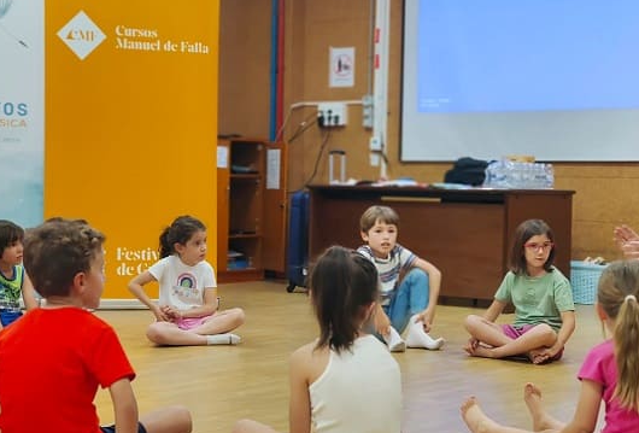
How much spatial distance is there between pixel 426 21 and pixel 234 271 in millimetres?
2668

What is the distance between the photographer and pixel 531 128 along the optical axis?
8.88 metres

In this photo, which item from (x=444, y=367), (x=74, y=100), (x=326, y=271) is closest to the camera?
(x=326, y=271)

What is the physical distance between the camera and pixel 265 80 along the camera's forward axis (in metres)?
10.3

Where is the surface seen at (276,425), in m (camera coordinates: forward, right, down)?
(3.73, -0.14, 0.70)

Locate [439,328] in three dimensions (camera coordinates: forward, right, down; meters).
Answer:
(6.59, 0.71, 0.66)

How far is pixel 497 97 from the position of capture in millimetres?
9064

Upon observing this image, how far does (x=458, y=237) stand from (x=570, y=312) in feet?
9.42

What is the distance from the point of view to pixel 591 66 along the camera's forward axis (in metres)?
8.56

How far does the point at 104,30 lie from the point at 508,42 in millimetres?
3521

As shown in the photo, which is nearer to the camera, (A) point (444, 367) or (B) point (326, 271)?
(B) point (326, 271)

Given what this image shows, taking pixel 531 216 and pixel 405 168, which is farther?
pixel 405 168

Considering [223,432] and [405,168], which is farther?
[405,168]

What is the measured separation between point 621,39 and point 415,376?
4546mm

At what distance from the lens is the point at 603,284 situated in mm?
3007

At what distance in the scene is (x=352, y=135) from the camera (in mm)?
9934

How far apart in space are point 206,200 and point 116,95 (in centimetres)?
86

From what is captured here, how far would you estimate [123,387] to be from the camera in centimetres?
266

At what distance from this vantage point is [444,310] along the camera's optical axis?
25.0 feet

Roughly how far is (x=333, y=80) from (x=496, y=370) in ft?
17.8

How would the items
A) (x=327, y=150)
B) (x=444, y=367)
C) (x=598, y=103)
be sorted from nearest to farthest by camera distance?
(x=444, y=367) < (x=598, y=103) < (x=327, y=150)

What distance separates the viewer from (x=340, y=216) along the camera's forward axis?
8.76 metres

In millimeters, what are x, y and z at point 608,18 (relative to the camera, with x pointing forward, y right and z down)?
(8458, 2177, -1490)
